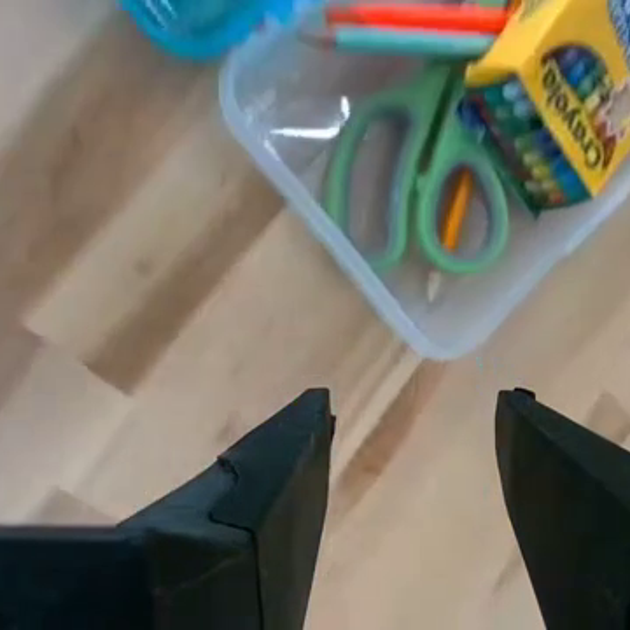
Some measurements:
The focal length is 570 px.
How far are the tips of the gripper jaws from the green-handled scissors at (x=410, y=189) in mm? 143
